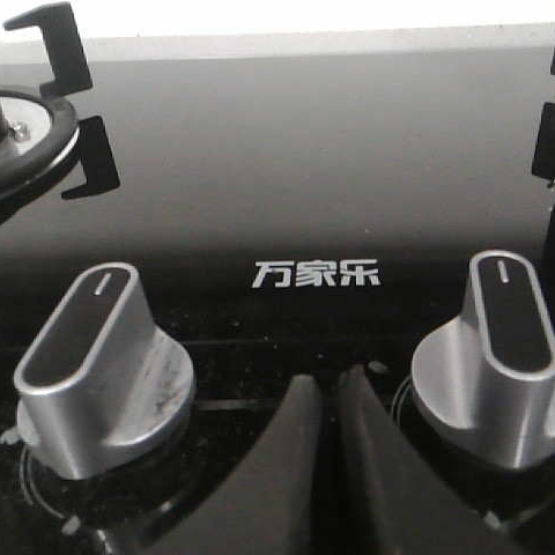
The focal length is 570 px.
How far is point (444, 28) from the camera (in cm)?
51.0
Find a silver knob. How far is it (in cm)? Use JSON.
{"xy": [498, 390], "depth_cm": 12.3}
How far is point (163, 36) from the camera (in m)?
0.519
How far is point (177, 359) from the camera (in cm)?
15.7
